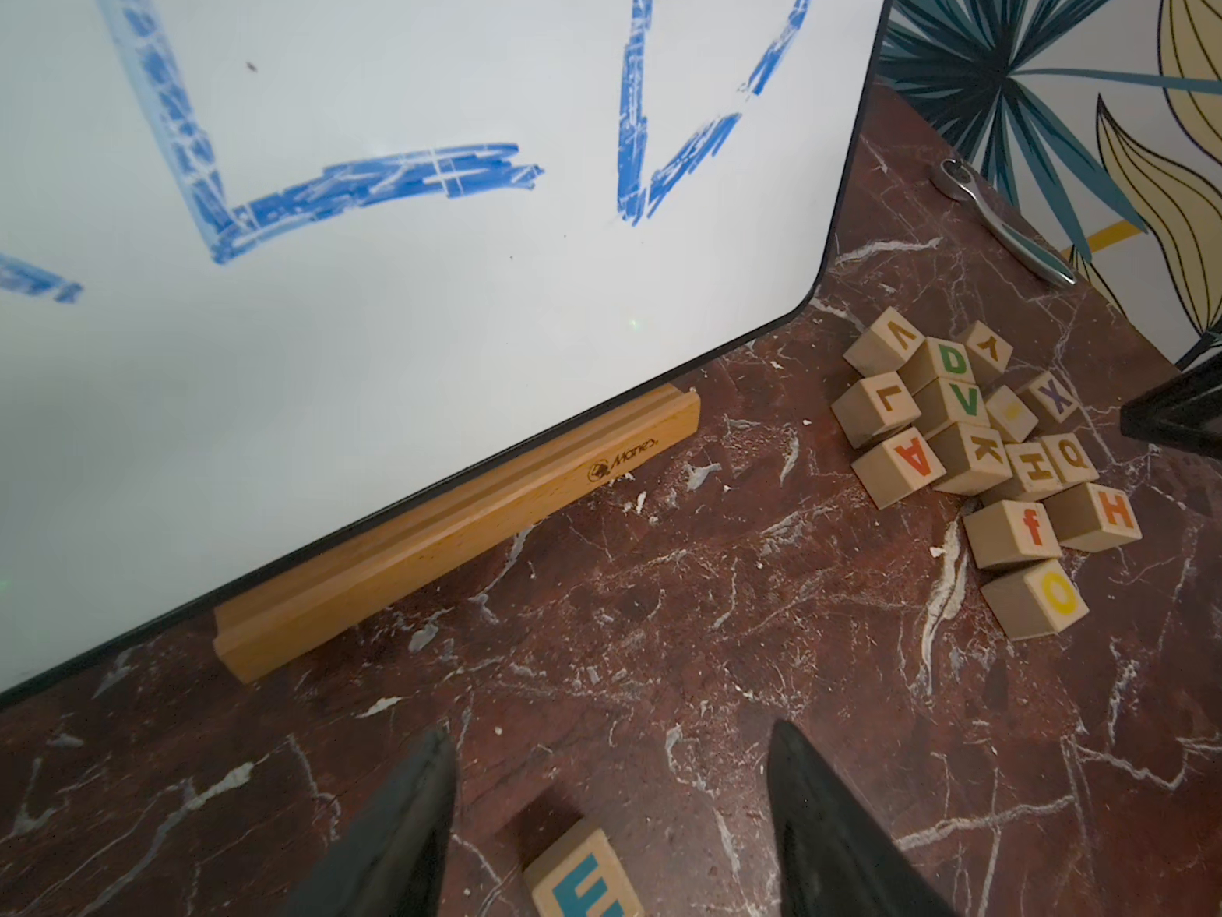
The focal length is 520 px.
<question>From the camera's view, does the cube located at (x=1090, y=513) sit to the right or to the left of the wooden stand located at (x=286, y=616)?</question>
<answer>right</answer>
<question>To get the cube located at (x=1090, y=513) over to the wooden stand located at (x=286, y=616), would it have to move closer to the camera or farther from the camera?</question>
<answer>closer</answer>
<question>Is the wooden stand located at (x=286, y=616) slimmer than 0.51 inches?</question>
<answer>no</answer>
